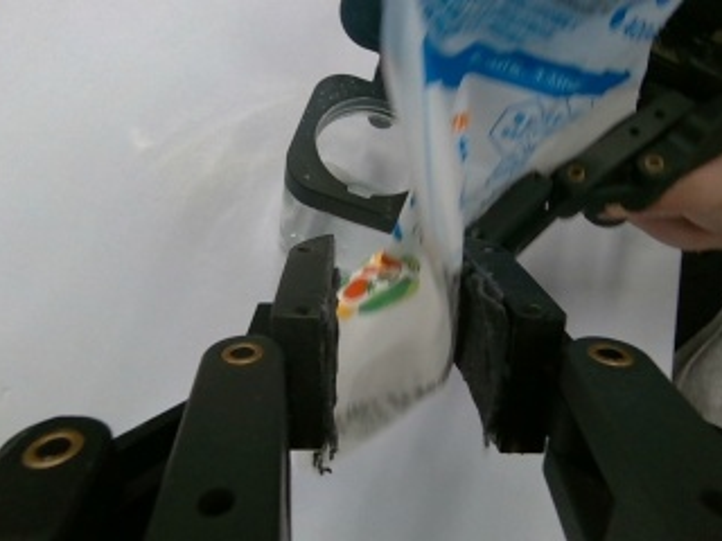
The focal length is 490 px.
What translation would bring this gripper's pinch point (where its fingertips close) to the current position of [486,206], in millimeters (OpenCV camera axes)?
(32, -26, 40)

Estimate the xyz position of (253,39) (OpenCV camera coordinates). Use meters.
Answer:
(-0.078, -0.169, 0.352)

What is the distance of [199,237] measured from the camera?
28.1cm

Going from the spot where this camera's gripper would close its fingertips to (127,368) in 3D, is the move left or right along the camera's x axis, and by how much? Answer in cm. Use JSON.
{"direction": "left", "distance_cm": 12.6}

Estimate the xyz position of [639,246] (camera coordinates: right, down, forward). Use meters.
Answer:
(0.192, -0.016, 0.343)

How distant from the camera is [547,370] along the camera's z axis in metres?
0.079

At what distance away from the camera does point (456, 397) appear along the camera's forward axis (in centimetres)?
27.2

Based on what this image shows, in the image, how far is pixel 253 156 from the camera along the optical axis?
311 mm

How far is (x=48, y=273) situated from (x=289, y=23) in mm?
246

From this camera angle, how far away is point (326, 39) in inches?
14.39

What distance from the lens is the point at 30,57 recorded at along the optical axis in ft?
1.021

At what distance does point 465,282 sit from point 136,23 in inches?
13.78

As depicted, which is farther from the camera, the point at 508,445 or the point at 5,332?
the point at 5,332

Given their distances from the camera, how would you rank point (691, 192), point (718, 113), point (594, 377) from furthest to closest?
1. point (691, 192)
2. point (718, 113)
3. point (594, 377)

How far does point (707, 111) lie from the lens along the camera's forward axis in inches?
5.90

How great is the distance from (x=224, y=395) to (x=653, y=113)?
158mm

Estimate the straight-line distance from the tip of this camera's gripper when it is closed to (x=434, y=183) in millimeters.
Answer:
32

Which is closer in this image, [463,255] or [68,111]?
[463,255]

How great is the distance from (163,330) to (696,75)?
0.250 m

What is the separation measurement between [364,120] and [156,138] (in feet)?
0.453

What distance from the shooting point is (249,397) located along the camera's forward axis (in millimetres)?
63

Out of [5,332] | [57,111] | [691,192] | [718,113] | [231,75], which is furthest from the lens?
[231,75]

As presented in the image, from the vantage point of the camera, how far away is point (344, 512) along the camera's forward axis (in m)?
0.237

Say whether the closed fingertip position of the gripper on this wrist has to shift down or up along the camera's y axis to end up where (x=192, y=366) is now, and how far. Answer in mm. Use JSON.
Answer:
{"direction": "down", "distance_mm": 44}

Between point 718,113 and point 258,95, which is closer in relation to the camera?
point 718,113

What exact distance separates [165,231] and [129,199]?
0.099 feet

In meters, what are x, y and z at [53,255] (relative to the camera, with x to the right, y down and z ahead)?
(-0.169, -0.008, 0.260)
